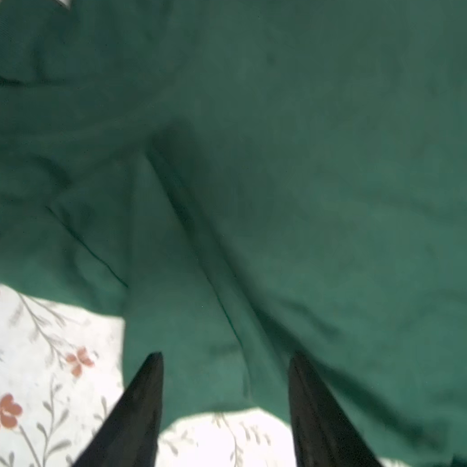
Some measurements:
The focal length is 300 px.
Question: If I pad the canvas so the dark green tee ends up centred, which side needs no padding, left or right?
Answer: left

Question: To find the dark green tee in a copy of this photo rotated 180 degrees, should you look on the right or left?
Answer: left

